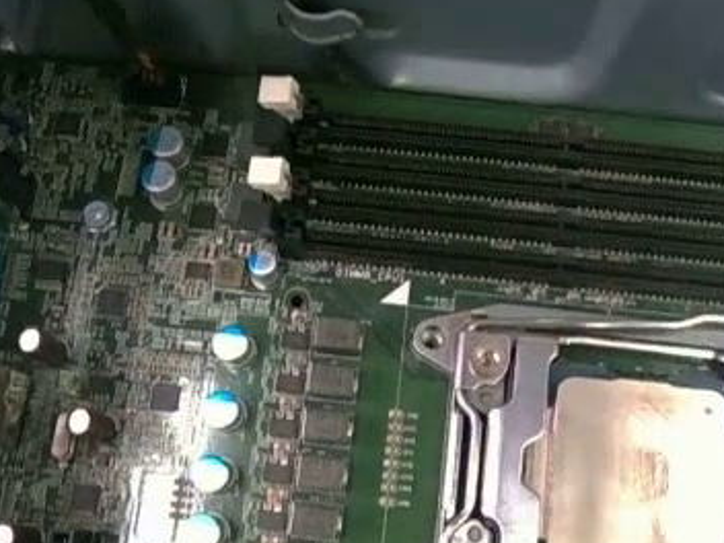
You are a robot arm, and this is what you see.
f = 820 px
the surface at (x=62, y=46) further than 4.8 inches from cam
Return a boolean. True
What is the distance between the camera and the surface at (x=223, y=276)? 7.5 inches.
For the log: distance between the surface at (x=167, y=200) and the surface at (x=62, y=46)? 1.9 inches.
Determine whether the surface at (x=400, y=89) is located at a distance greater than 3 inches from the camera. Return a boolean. True
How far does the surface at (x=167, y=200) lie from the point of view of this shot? 7.7 inches.
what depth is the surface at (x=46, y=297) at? 7.5 inches.
